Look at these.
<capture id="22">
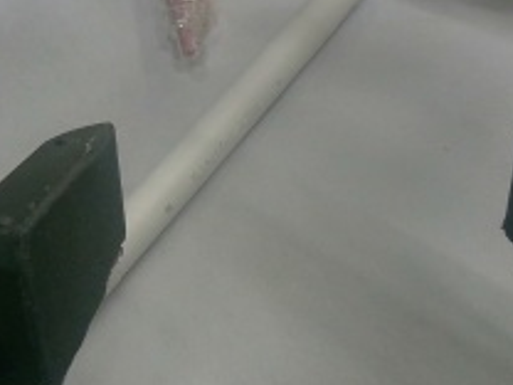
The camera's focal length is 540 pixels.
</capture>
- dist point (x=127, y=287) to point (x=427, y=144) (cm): 9
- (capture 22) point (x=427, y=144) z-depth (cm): 14
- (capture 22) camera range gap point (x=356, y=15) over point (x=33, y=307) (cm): 10
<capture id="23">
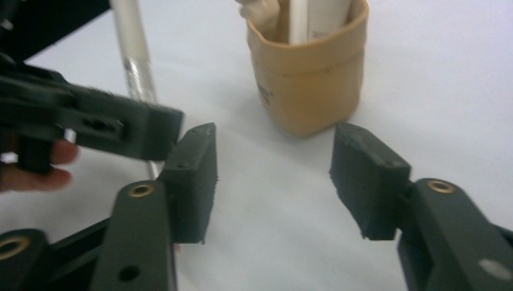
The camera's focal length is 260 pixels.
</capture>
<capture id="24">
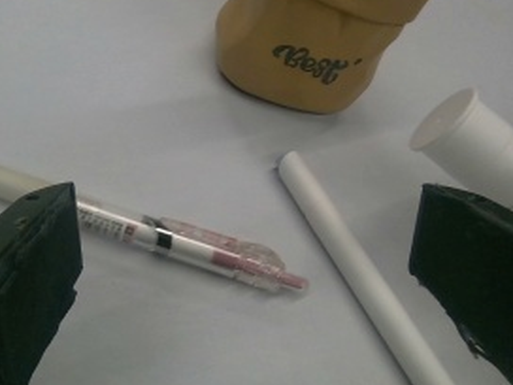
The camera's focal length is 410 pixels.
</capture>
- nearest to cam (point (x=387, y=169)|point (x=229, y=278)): point (x=229, y=278)
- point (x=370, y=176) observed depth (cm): 21
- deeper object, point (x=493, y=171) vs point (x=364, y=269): point (x=364, y=269)
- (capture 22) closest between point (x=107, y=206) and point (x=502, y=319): point (x=107, y=206)
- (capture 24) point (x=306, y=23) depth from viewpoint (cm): 18
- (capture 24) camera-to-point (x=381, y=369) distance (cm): 16
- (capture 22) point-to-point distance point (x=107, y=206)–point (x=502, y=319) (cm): 9
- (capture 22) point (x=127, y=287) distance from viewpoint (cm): 14
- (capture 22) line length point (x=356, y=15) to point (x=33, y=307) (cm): 14
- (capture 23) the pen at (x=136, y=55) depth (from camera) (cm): 12
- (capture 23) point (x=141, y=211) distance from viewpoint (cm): 6
